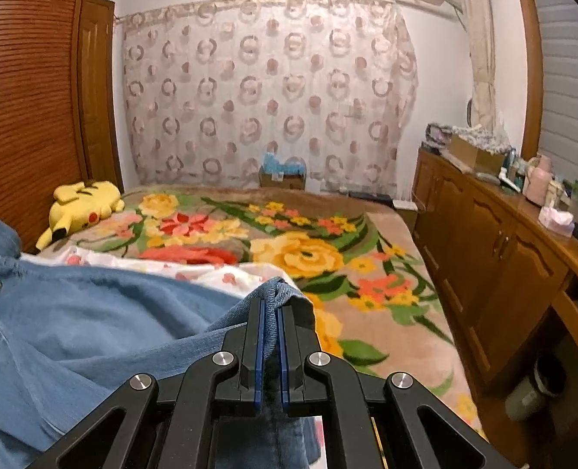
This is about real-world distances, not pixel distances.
Q1. How distant is point x=289, y=112 from point x=303, y=385?
A1. 1.83m.

Q2. distance camera point x=366, y=58
A2. 1.50m.

Q3. distance camera point x=193, y=45
A3. 1.49m.

Q4. Looking at this photo, is point x=289, y=112 farther from the camera than point x=303, y=385? (Y/N)
A4. Y.

Q5. Find the distance between point x=359, y=41 and the camera.
A5. 1.45m.

